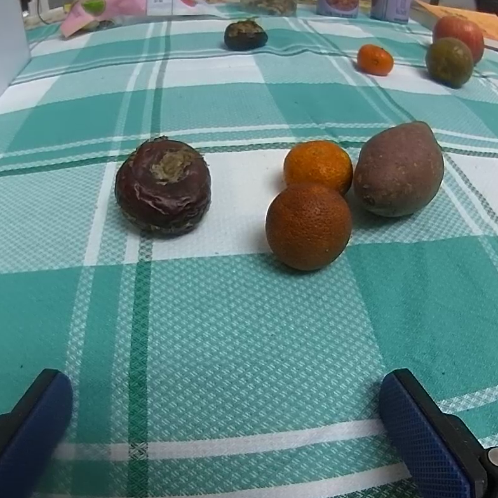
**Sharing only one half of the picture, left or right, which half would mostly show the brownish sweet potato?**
right

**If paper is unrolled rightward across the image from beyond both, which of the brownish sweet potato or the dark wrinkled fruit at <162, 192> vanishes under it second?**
the brownish sweet potato

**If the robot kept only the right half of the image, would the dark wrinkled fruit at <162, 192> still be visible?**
no

